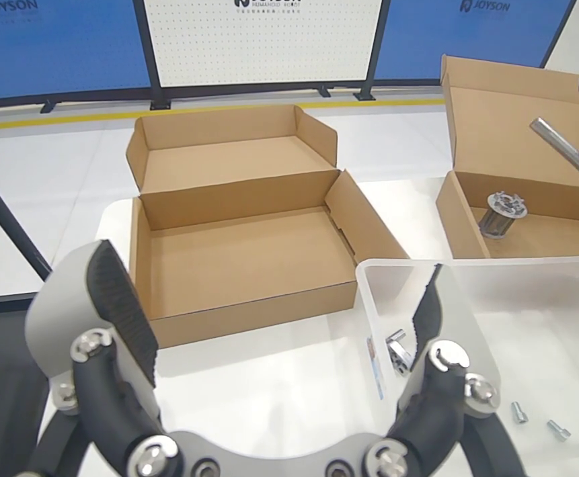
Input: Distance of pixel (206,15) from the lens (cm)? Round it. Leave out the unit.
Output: 173
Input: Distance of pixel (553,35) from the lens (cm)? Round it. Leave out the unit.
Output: 230
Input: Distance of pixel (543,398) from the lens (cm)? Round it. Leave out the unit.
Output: 36
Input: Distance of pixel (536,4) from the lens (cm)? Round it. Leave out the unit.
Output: 213
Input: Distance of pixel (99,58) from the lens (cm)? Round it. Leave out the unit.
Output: 172
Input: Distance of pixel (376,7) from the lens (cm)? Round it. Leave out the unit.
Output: 194
